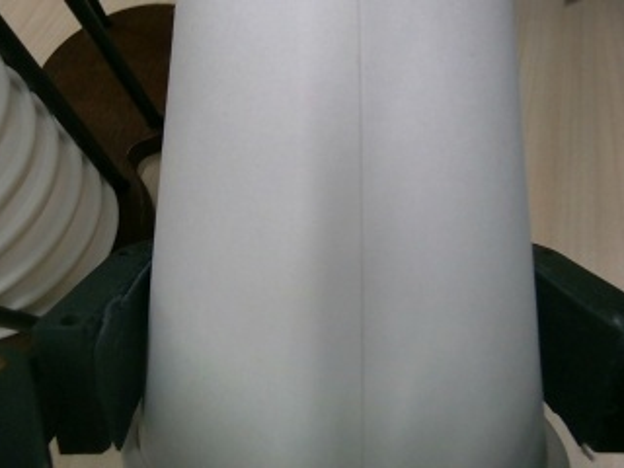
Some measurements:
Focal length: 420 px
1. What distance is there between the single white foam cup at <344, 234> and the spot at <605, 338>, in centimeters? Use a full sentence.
The direct distance between the single white foam cup at <344, 234> and the spot at <605, 338> works out to 4.1 centimeters.
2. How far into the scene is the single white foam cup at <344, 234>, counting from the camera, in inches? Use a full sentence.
The camera sees the single white foam cup at <344, 234> at a depth of 2.3 inches.
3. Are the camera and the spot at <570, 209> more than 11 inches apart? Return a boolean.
False
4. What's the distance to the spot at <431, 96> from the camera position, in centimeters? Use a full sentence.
The camera sees the spot at <431, 96> at a depth of 6.1 centimeters.
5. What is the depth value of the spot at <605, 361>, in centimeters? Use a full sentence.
The spot at <605, 361> lies at roughly 6.3 centimeters from the camera.
